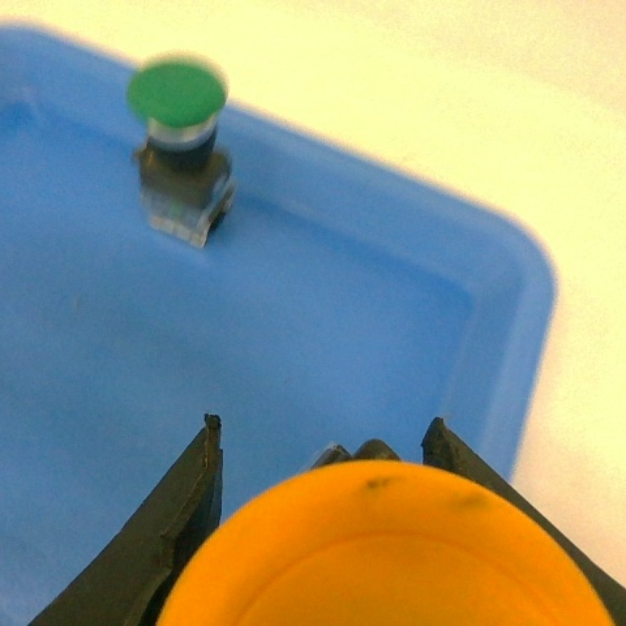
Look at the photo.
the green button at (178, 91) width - 37 millimetres
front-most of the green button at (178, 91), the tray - the green button
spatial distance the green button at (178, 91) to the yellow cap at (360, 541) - 183 millimetres
